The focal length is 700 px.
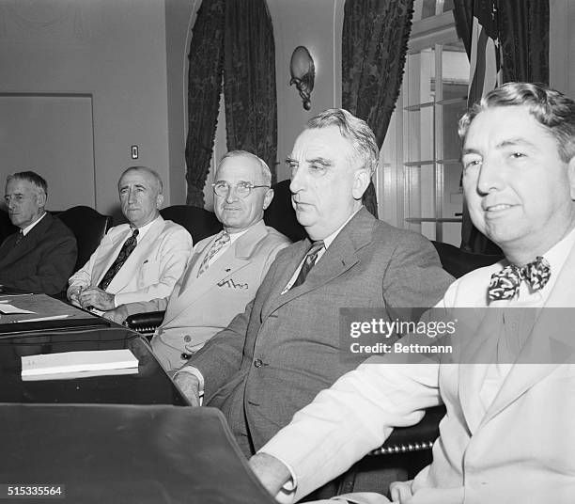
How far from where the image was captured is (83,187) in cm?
760

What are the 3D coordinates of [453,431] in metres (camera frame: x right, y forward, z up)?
(0.31, 1.29, -0.33)

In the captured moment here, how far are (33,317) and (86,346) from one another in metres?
0.53

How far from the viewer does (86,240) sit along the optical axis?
4.45m

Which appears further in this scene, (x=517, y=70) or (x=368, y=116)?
(x=368, y=116)

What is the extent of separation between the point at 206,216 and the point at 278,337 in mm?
2197

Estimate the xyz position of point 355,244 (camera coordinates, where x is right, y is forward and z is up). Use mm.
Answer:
(192, 1960, 22)

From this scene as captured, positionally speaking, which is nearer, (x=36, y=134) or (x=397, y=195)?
(x=397, y=195)

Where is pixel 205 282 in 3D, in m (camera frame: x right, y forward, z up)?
(-0.33, 2.81, -0.12)

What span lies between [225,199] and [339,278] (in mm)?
1140

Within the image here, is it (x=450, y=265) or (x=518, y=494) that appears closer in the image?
(x=518, y=494)

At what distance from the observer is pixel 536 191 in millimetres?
1192

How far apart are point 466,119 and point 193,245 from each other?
8.73 ft

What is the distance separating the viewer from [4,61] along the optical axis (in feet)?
23.8

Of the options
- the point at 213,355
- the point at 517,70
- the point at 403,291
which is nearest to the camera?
the point at 403,291

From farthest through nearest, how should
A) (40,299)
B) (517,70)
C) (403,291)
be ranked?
(517,70) > (40,299) > (403,291)

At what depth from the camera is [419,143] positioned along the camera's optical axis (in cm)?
474

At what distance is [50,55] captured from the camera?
7332mm

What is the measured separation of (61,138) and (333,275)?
631 centimetres

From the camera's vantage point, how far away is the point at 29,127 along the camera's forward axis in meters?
7.45

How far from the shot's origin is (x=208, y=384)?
2.04 metres

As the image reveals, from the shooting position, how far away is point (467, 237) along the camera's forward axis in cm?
352

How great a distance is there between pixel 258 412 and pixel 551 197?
1012 millimetres
